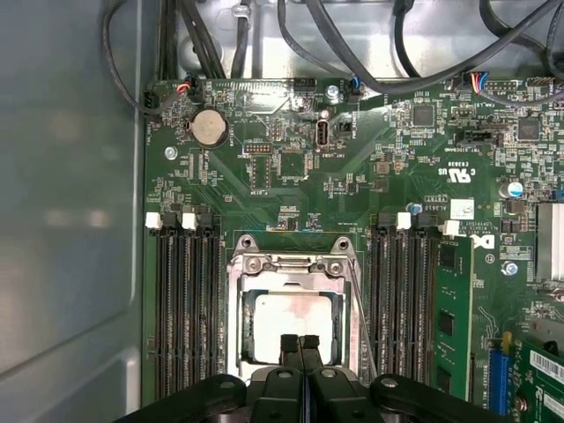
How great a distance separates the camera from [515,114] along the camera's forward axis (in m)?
0.19

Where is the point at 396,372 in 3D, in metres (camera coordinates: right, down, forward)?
(0.066, 0.089, 0.196)

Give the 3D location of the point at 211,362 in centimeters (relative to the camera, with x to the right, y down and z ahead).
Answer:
(-4.0, 8.6, 20.4)

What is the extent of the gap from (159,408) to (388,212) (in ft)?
0.44

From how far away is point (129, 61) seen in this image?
19.2 centimetres

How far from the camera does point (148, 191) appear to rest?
0.683 ft

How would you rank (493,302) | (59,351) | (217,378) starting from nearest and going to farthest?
(217,378), (59,351), (493,302)

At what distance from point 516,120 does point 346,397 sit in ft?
0.60

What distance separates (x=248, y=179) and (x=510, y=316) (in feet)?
0.55

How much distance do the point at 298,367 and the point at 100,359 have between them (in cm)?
10.7

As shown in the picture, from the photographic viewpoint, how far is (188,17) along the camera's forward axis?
0.21 metres

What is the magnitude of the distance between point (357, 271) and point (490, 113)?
0.12 metres

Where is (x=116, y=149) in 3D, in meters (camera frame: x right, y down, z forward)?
(-0.085, -0.035, 0.182)

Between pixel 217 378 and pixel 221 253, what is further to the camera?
pixel 221 253

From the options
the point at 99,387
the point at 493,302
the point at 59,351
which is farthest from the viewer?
the point at 493,302

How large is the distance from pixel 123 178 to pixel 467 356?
196 mm

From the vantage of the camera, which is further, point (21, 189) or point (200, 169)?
point (200, 169)

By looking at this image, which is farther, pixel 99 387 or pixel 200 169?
pixel 200 169

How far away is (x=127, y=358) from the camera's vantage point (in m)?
0.20

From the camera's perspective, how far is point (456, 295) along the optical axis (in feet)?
0.56

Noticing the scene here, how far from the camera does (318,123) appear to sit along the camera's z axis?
0.19m

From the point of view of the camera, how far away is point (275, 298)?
195 mm

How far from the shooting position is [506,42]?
0.586 feet
